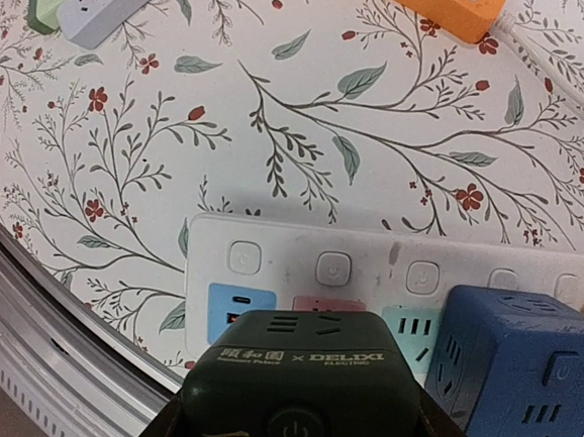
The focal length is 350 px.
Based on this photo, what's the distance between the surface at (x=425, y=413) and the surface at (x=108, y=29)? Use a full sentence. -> The 3D distance between the surface at (x=425, y=413) and the surface at (x=108, y=29) comes to 27.4 centimetres.
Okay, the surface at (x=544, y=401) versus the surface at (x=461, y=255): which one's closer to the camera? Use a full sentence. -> Depth-wise, of the surface at (x=544, y=401) and the surface at (x=461, y=255), the nearer is the surface at (x=544, y=401).
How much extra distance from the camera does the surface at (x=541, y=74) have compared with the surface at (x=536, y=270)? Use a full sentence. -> From the viewpoint, the surface at (x=541, y=74) is farther than the surface at (x=536, y=270) by approximately 2.2 centimetres.
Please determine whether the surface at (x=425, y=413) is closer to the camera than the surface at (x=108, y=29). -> Yes.
